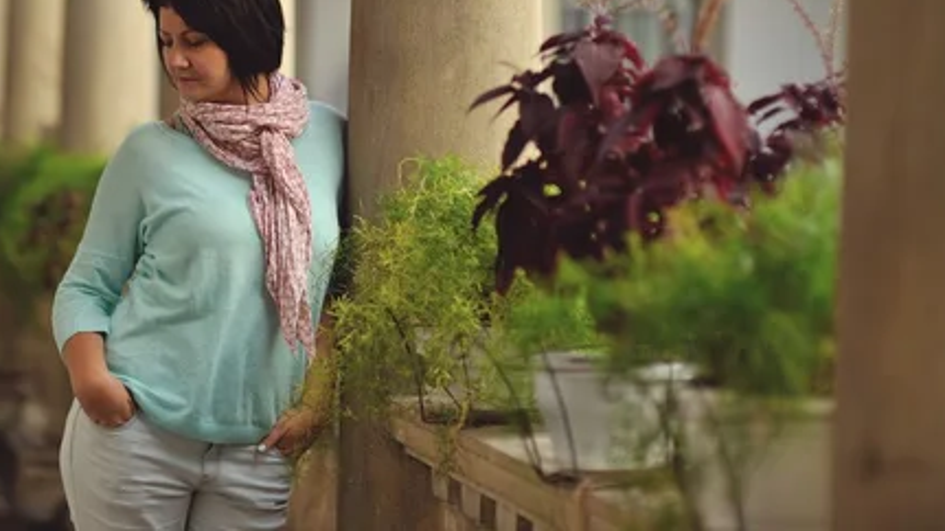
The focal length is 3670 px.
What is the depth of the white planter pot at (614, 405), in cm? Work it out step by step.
Edge pixels: (532, 372), (695, 372)
Real size ≈ 22.6 cm
Size in the image = 695 - 532 = 163 px
Distance from the camera = focal length · real size / size in the image = 3670 · 22.6 / 163 = 508.8 cm
